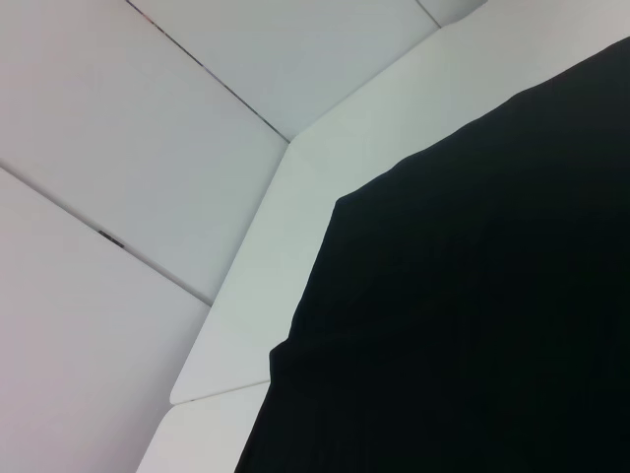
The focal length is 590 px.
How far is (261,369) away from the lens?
70.1cm

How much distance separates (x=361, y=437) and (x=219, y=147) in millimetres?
721

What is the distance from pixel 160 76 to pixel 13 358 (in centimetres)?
52.6

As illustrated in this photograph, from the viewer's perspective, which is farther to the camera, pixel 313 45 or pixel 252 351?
pixel 313 45

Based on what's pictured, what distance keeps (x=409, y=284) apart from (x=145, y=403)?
49.3cm

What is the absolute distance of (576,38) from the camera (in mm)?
612

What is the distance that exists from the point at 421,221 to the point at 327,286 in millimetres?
142

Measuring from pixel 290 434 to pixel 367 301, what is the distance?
0.148 m

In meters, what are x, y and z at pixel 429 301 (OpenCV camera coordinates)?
(0.096, 0.055, 0.526)

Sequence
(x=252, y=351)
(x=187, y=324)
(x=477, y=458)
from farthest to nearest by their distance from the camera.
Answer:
(x=187, y=324) → (x=252, y=351) → (x=477, y=458)

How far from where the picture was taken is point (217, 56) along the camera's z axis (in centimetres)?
107.7

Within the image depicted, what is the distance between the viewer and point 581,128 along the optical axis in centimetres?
51.4

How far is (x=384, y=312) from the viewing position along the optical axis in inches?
22.45

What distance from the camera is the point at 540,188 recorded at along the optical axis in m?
0.505

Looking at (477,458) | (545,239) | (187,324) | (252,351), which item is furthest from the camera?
(187,324)

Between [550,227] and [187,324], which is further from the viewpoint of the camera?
[187,324]

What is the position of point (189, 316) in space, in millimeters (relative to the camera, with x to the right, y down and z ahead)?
(-210, 125, 952)

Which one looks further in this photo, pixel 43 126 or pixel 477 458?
pixel 43 126

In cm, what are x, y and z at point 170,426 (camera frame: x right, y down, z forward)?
(-20.1, 25.1, 80.1)

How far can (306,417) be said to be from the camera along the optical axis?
0.562m

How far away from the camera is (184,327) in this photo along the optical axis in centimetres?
94.2

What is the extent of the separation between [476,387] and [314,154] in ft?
2.216

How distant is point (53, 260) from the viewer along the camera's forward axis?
83.8 centimetres
